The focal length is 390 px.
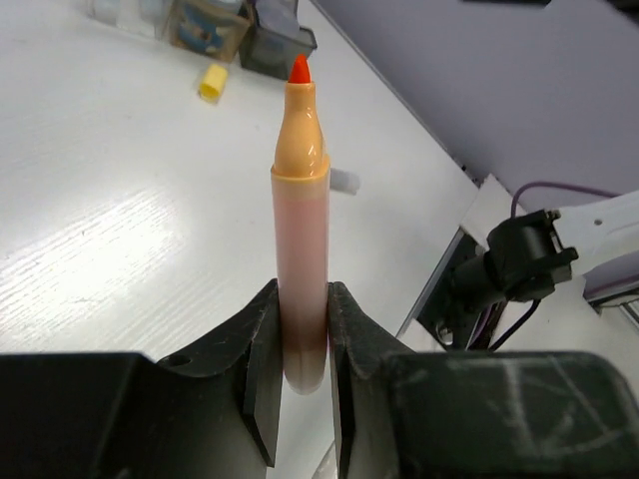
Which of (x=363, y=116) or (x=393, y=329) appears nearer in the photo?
(x=393, y=329)

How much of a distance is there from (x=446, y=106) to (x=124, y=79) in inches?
20.50

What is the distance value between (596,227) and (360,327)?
15.25 inches

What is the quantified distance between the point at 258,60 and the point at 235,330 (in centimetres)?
46.5

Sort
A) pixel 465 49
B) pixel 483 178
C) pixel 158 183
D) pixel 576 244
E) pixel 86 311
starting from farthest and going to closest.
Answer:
pixel 483 178
pixel 465 49
pixel 576 244
pixel 158 183
pixel 86 311

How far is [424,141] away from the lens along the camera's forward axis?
0.65 metres

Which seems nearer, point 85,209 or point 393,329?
point 85,209

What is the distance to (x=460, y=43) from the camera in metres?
0.62

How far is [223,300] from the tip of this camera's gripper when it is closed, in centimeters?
20.9

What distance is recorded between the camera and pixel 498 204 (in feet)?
2.21

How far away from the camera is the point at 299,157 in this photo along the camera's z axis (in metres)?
0.09

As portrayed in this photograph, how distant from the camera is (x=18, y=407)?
0.106 ft

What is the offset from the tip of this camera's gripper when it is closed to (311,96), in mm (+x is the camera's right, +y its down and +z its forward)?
(3, -51, -58)

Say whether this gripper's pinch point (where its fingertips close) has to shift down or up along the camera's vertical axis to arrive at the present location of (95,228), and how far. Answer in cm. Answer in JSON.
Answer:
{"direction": "up", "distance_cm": 3.0}

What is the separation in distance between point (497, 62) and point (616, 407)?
69.7 centimetres

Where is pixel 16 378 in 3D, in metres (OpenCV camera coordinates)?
(-0.027, 0.012, 0.034)

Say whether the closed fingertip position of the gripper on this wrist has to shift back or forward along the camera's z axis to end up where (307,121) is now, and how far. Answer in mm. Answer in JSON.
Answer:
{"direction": "back", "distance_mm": 58}

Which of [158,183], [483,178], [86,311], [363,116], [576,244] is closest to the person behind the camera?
[86,311]

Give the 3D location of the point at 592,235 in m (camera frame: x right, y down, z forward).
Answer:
(0.265, -0.010, 0.379)

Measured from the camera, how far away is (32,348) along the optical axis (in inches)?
10.04

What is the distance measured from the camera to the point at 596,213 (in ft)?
1.26

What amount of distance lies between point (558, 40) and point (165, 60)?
0.54 meters

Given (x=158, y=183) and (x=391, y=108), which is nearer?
(x=158, y=183)

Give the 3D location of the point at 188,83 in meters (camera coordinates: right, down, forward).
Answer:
(-0.148, -0.178, 0.428)

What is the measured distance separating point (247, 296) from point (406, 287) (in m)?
0.21

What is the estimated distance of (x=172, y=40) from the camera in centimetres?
43.7

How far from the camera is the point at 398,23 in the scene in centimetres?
65.5
